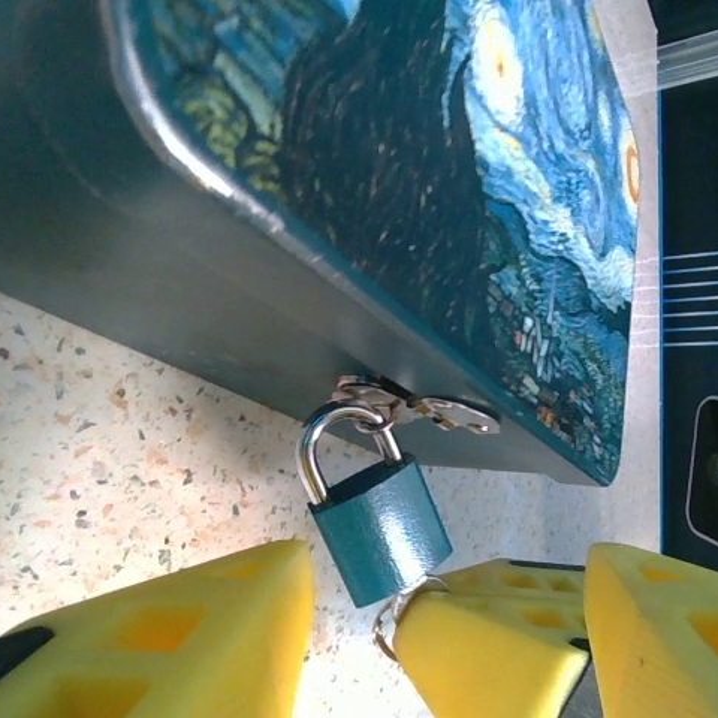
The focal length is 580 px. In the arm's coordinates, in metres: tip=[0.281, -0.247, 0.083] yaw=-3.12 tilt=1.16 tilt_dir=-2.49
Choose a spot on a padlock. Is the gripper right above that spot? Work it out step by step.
Padlock: at (377, 519)
Where the gripper would land: (161, 528)
Error right in the image ≈ 0.013 m
Error up in the image ≈ 0.005 m
Image right, in the arm's axes = (cos(yaw), sin(yaw)) = (cos(-3.12), sin(-3.12)) = (-1.000, -0.022)
Image up, in the arm's axes = (-sin(yaw), cos(yaw)) = (0.022, -1.000)
Move = error right × image right + error up × image up = 0.013 × (-1.000, -0.022) + 0.005 × (0.022, -1.000) = (-0.013, -0.005) m
Target = tip + move = (0.281, -0.247) + (-0.013, -0.005) = (0.268, -0.252) m
Distance to move = √((-0.013)² + (-0.005)²) = 0.014 m
Lined up (within 0.02 m)? 0.014 < 0.02, so yes
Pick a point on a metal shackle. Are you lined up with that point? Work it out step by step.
Metal shackle: at (335, 412)
Where the gripper would land: (161, 528)
Error right in the image ≈ 0.008 m
Error up in the image ≈ 0.026 m
Image right, in the arm's axes = (cos(yaw), sin(yaw)) = (cos(-3.12), sin(-3.12)) = (-1.000, -0.022)
Image up, in the arm's axes = (-sin(yaw), cos(yaw)) = (0.022, -1.000)
Move = error right × image right + error up × image up = 0.008 × (-1.000, -0.022) + 0.026 × (0.022, -1.000) = (-0.007, -0.026) m
Target = tip + move = (0.281, -0.247) + (-0.007, -0.026) = (0.274, -0.273) m
Distance to move = √((-0.007)² + (-0.026)²) = 0.027 m
Lined up (within 0.02 m)? 0.027 ≥ 0.02, so no
